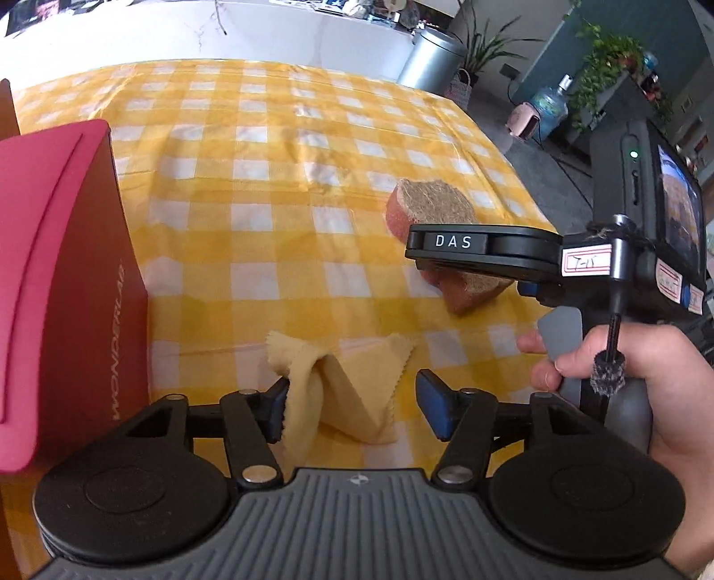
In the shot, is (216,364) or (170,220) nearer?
(216,364)

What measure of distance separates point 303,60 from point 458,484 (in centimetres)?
168.8

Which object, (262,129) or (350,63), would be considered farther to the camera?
(350,63)

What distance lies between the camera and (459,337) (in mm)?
236

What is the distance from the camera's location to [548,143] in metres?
2.04

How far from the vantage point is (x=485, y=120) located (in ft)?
5.46

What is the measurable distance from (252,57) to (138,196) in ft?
4.75

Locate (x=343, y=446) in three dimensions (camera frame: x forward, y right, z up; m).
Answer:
(0.169, -0.008, -0.081)

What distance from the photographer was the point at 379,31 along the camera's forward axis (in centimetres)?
120.3

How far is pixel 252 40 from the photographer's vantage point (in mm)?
1094

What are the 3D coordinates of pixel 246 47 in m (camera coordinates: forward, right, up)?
(1.114, -0.497, 1.124)

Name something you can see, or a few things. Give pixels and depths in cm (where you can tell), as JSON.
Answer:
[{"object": "yellow-and-white checked tablecloth", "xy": [249, 187], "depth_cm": 23.9}, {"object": "sponge", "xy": [428, 203], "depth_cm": 25.5}, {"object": "red box", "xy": [67, 289]}, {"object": "pale yellow cloth", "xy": [352, 392]}]

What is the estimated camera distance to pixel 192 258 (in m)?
0.19

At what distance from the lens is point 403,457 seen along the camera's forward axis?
0.18 m

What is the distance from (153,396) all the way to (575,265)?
0.705ft

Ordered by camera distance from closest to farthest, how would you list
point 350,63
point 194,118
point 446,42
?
1. point 194,118
2. point 446,42
3. point 350,63

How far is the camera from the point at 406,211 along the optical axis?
0.24 metres

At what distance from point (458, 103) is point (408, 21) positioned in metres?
0.54
